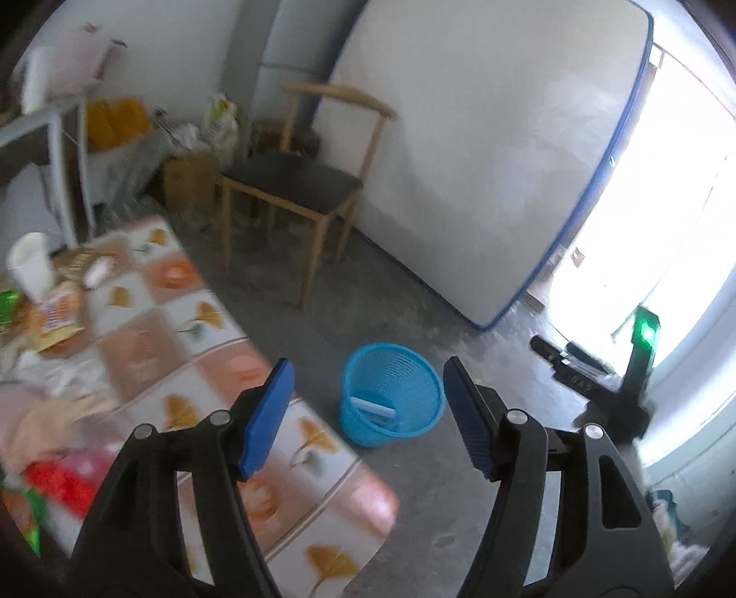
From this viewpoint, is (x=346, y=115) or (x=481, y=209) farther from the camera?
(x=346, y=115)

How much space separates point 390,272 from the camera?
1.334 m

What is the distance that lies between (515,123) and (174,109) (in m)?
2.042

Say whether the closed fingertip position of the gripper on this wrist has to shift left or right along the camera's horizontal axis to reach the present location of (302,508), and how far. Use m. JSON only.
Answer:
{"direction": "left", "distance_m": 0.058}

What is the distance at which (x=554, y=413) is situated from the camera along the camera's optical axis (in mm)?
973

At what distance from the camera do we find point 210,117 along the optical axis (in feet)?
4.431

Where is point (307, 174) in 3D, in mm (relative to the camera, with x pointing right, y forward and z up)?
(-209, 869, 392)

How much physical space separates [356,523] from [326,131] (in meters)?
1.684

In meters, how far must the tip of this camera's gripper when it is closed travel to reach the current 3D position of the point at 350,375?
0.542

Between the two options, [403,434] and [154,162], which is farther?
[154,162]

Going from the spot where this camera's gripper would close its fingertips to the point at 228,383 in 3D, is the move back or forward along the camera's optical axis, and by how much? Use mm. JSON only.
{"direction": "forward", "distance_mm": 123}

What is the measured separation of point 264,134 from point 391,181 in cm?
63.0

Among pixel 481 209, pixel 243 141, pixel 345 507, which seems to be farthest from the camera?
pixel 243 141

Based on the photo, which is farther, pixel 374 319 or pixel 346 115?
pixel 346 115

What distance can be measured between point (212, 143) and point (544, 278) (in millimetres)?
2363

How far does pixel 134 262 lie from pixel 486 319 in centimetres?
125.1

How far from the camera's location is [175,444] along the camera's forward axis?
61mm

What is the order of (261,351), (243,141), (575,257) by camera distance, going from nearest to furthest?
(261,351) → (243,141) → (575,257)

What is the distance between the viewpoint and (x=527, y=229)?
0.960 meters

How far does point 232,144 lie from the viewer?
1355 millimetres

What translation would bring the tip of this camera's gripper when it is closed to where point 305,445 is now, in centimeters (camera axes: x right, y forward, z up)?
(-6.2, 11.0, -11.3)

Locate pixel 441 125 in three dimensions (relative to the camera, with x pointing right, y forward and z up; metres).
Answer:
(0.306, 1.030, 0.711)

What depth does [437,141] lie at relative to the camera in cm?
106.6

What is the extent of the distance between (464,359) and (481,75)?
1.184m

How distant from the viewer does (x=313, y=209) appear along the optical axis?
0.729 meters

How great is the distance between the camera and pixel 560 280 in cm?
209.0

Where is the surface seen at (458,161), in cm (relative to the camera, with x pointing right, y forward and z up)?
(36.8, 103.9, 54.2)
